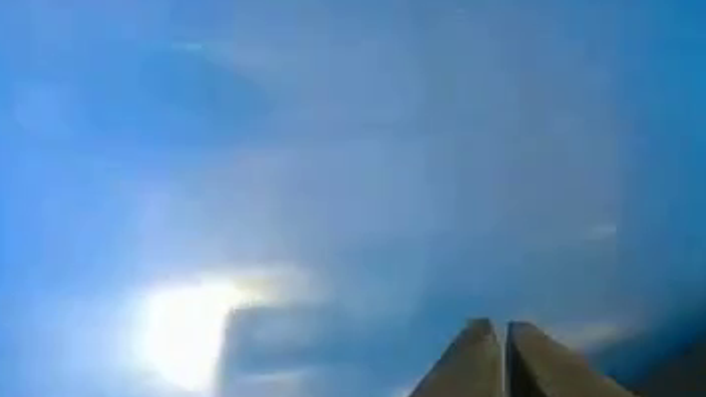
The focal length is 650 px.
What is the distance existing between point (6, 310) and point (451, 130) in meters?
0.140

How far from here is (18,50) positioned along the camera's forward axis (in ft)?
0.683

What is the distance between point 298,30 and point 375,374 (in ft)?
0.355

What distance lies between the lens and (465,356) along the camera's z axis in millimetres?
86

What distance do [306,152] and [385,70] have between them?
0.036 metres

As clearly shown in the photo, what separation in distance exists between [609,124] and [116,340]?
165mm

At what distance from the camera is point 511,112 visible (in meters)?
0.207

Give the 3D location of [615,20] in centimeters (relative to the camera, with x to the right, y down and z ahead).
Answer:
(8.7, -5.9, 20.9)

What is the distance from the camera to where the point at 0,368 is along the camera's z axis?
7.85 inches

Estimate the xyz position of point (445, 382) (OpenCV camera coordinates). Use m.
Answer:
(0.011, 0.023, 0.079)

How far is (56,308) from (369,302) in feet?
0.295

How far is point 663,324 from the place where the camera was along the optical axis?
0.646 feet

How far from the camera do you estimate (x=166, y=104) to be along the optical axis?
0.678 ft

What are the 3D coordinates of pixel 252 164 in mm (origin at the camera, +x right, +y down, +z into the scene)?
(-30, -10, 205)

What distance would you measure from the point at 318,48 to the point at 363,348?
0.306 feet

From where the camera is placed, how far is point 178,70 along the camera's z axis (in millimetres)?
208

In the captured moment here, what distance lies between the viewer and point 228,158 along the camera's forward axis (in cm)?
20.5

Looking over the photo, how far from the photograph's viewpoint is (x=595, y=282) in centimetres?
20.0
